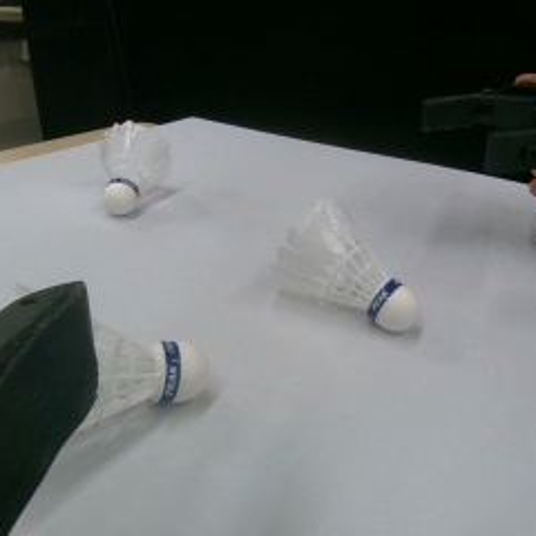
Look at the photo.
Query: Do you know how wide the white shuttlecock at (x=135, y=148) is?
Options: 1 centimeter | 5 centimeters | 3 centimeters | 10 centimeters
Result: 5 centimeters
